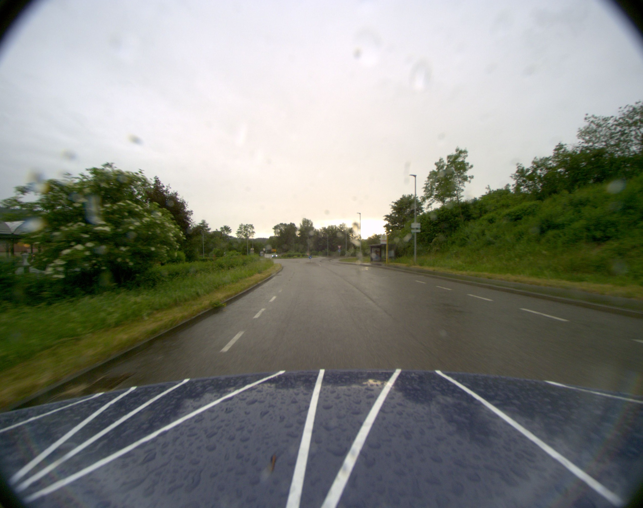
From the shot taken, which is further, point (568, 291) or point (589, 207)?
point (589, 207)

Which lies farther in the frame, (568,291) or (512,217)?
(512,217)

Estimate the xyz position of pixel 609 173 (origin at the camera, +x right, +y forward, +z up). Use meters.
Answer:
(19.51, 15.35, 5.66)

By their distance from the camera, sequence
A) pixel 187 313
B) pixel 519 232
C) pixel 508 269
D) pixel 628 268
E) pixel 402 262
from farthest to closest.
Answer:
pixel 402 262
pixel 519 232
pixel 508 269
pixel 628 268
pixel 187 313

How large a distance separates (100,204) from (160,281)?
3.78 meters

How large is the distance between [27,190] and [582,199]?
74.1 ft

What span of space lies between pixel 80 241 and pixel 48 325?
2573 millimetres

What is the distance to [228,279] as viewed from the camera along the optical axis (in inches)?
446

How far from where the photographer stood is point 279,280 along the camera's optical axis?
1530 cm

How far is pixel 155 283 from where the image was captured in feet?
30.8

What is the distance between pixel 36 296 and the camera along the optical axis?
5410mm

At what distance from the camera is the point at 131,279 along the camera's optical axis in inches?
312

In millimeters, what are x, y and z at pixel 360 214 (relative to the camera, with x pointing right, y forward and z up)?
(6175, 36955, 6934)

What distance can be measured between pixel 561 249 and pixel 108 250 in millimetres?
17495

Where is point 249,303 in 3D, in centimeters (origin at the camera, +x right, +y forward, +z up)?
(-264, 809, -169)

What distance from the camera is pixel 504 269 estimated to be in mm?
11472

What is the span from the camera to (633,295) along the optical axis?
5.95m

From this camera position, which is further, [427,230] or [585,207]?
[427,230]

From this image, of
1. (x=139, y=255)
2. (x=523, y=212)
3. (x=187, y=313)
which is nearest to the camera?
(x=187, y=313)

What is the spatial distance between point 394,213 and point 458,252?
69.8 feet

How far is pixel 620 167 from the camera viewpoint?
1502 cm

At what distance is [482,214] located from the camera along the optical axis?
22360 millimetres

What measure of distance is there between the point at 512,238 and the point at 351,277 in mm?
9767
